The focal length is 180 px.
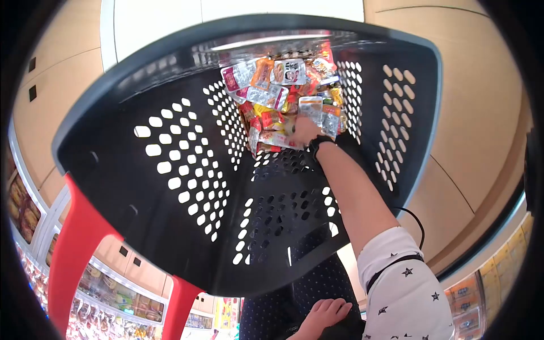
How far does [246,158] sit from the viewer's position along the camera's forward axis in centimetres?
57.3

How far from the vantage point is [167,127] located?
23.0 cm

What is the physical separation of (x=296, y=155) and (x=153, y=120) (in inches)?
17.24

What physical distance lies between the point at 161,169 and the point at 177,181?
0.119 ft

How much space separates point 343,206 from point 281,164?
303 mm

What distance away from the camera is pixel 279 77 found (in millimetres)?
427

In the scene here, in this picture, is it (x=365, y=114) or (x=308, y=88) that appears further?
(x=308, y=88)

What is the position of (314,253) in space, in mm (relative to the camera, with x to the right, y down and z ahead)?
(84, 165, 316)

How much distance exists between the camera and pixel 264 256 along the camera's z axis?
1.103 feet

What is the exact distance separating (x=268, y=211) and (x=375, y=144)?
313mm

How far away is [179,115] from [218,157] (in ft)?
0.48

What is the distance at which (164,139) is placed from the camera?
0.731ft

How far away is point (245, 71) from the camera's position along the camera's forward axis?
1.337 ft

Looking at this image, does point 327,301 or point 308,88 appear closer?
point 327,301

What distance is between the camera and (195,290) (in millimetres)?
238

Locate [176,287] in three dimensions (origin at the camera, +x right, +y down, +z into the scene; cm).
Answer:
(-15.7, 19.0, 20.5)

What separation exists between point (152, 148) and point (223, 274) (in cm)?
27.9

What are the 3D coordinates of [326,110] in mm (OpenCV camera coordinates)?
(170, -194, 510)

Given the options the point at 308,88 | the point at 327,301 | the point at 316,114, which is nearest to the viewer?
the point at 327,301

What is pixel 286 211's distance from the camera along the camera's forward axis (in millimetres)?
405

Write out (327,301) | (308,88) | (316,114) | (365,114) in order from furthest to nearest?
(316,114) > (308,88) > (365,114) > (327,301)

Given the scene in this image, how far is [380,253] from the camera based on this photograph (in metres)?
0.16
